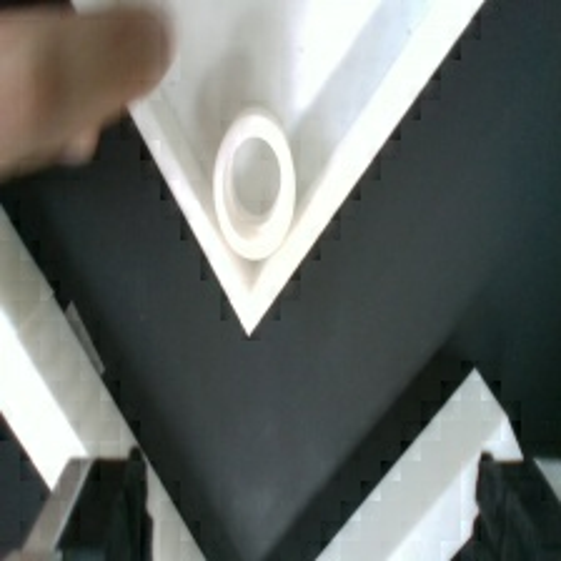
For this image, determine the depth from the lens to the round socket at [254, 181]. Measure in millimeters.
171 mm.
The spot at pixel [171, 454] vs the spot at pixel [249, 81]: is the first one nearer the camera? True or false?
False.
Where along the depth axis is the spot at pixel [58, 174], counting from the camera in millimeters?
171 mm.
